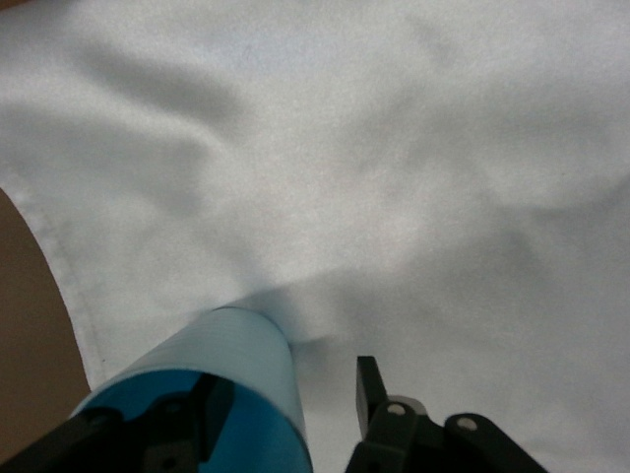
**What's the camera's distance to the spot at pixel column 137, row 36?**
roughly 16.1 centimeters

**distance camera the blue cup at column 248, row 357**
roughly 13.2 centimeters

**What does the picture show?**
A black robot gripper has one finger inside a light blue cup that lies against a white cloth.

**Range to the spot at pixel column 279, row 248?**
roughly 18.3 centimeters

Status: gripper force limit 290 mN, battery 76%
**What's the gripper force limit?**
The gripper force limit is 290 mN.

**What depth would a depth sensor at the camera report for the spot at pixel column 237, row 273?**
roughly 18.7 centimeters

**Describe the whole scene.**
A light blue cup with its open end towards the camera rests against a wrinkled white cloth. Two black gripper fingers reach in from the bottom edge, one of them inside the cup. A plain brown surface shows at the left.

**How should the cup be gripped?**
Gently, by pinching its wall.

